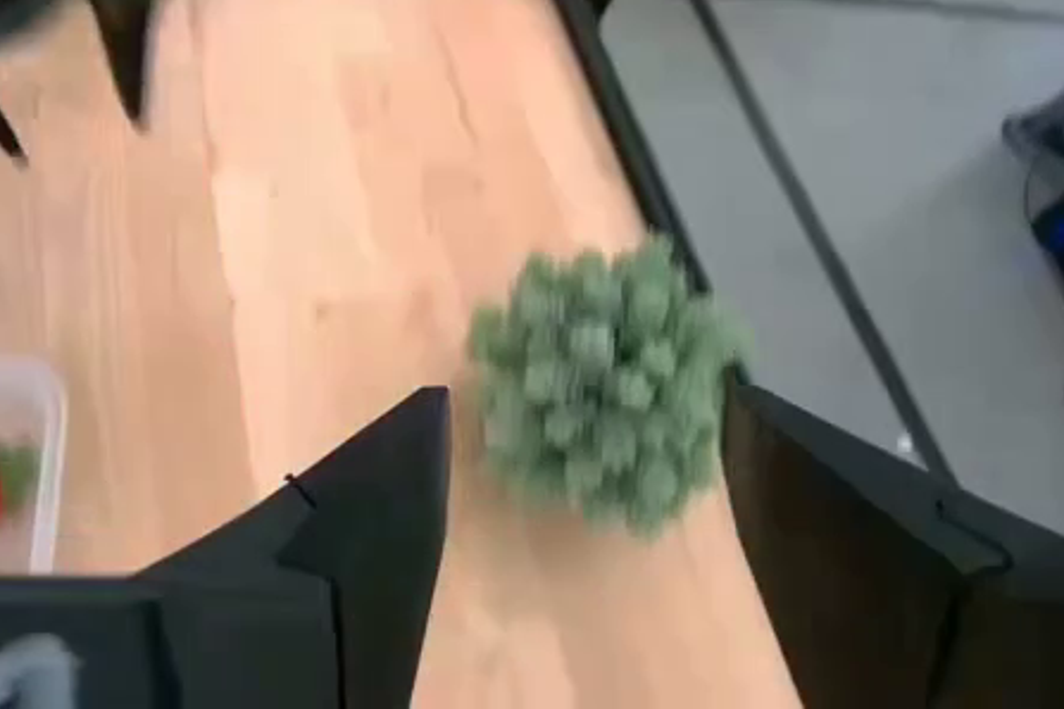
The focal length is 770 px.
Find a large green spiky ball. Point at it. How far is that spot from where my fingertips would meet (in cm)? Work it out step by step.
Where the fingertips would meet: pixel (585, 416), depth ≈ 10.9 cm
Large green spiky ball: pixel (605, 350), depth ≈ 35.4 cm
Ahead = object depth - fingertip depth = 35.4 - 10.9 = 24.5 cm
Right of the fingertips ≈ 3.3 cm
Down from the fingertips ≈ 1.2 cm
Total distance = sqrt(ahead^2 + right^2 + down^2) = sqrt(24.5^2 + 3.3^2 + 1.2^2) = 24.8 cm
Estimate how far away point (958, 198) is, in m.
2.171
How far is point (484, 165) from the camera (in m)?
0.562
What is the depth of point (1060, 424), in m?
1.850
